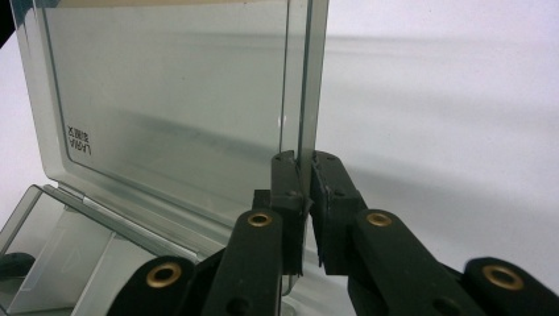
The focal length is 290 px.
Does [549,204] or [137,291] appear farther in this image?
[549,204]

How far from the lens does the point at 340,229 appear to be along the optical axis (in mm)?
75

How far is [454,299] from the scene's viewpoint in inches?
1.82

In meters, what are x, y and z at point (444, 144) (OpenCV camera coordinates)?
(0.087, -0.007, 0.149)

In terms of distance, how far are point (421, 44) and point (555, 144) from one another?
0.087 metres

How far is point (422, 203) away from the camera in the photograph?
14.3 cm

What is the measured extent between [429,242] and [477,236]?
0.068ft

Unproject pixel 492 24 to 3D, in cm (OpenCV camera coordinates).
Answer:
(12.3, -7.7, 16.4)

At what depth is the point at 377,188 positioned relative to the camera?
0.502 ft

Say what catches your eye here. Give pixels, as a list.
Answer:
- lid (178,99)

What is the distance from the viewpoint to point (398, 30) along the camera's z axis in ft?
0.607

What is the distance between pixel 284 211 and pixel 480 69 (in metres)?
0.150

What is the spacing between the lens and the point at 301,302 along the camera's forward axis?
0.477ft

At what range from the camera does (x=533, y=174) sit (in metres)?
0.130

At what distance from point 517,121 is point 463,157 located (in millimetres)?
31

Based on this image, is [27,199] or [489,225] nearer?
[489,225]

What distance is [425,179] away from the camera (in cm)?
14.6

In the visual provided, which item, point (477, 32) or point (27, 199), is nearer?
point (477, 32)
